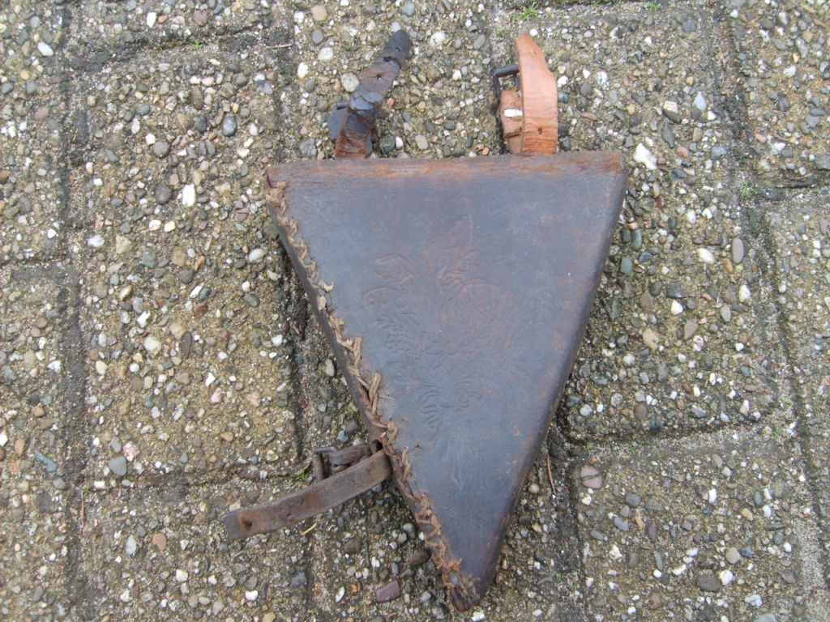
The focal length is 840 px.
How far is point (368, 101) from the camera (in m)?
0.407
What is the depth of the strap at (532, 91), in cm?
40.9
